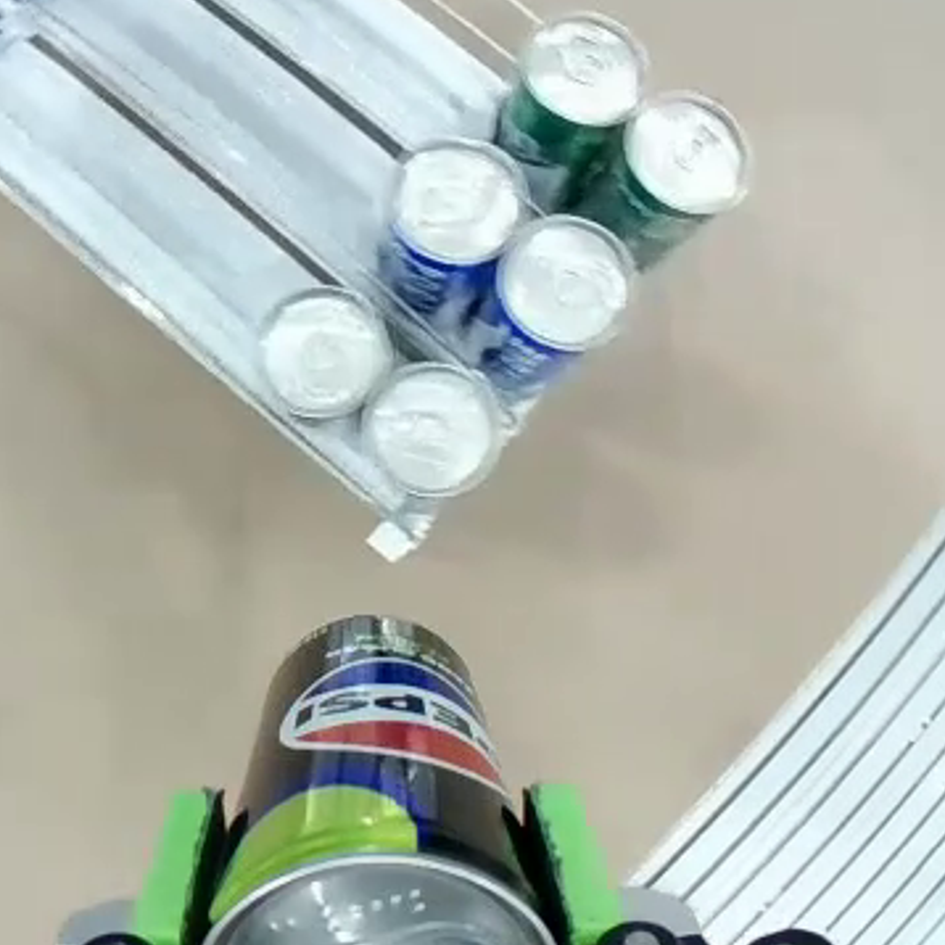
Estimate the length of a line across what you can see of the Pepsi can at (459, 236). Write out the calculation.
True size ≈ 4.5 cm
Opposite edges: (391, 202), (497, 255)
Size in the image = sqrt((497 - 391)^2 + (255 - 202)^2) = 119 px
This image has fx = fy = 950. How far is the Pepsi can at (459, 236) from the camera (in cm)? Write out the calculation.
Distance from the camera = focal length * true size / size in the image = 950 * 4.5 / 119 = 35.9 cm
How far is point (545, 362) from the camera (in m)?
0.381
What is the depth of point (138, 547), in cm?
48.7
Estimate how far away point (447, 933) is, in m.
0.108
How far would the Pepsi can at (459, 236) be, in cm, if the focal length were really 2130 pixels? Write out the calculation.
Distance from the camera = focal length * true size / size in the image = 2130 * 4.5 / 119 = 80.5 cm
